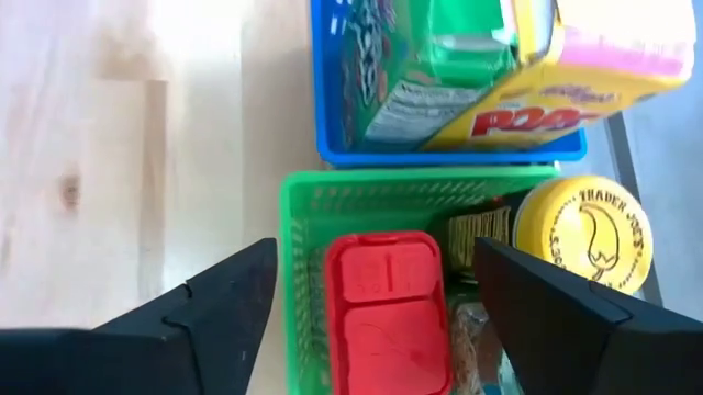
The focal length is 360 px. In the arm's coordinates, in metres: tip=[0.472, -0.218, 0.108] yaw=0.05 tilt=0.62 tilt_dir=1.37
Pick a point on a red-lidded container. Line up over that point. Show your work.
Red-lidded container: at (387, 308)
Going straight down, the gripper lands at: (363, 261)
Error right in the picture ≈ 0.008 m
Error up in the picture ≈ -0.017 m
Picture right, in the arm's axes = (cos(yaw), sin(yaw)) = (cos(0.05), sin(0.05)) = (0.999, 0.050)
Picture up, in the arm's axes = (-sin(yaw), cos(yaw)) = (-0.050, 0.999)
Move = error right × picture right + error up × picture up = 0.008 × (0.999, 0.050) + (-0.017) × (-0.050, 0.999) = (0.009, -0.017) m
Target = tip + move = (0.472, -0.218) + (0.009, -0.017) = (0.481, -0.235) m
Length of the move = √(0.009² + (-0.017)²) = 0.019 m
Lined up to begin with (within 0.02 m)? 0.019 < 0.02, so yes
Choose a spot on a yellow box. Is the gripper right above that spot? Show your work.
Yellow box: at (611, 58)
Going straight down, the gripper lands at: (363, 261)
Error right in the picture ≈ 0.081 m
Error up in the picture ≈ 0.069 m
Picture right, in the arm's axes = (cos(yaw), sin(yaw)) = (cos(0.05), sin(0.05)) = (0.999, 0.050)
Picture up, in the arm's axes = (-sin(yaw), cos(yaw)) = (-0.050, 0.999)
Move = error right × picture right + error up × picture up = 0.081 × (0.999, 0.050) + 0.069 × (-0.050, 0.999) = (0.077, 0.073) m
Target = tip + move = (0.472, -0.218) + (0.077, 0.073) = (0.549, -0.145) m
Length of the move = √(0.077² + 0.073²) = 0.106 m
Lined up (within 0.02 m)? 0.106 ≥ 0.02, so no
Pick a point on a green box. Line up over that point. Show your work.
Green box: at (428, 58)
Going straight down, the gripper lands at: (363, 261)
Error right in the picture ≈ 0.013 m
Error up in the picture ≈ 0.062 m
Picture right, in the arm's axes = (cos(yaw), sin(yaw)) = (cos(0.05), sin(0.05)) = (0.999, 0.050)
Picture up, in the arm's axes = (-sin(yaw), cos(yaw)) = (-0.050, 0.999)
Move = error right × picture right + error up × picture up = 0.013 × (0.999, 0.050) + 0.062 × (-0.050, 0.999) = (0.010, 0.063) m
Target = tip + move = (0.472, -0.218) + (0.010, 0.063) = (0.482, -0.155) m
Length of the move = √(0.010² + 0.063²) = 0.064 m
Lined up to begin with (within 0.02 m)? 0.064 ≥ 0.02, so no
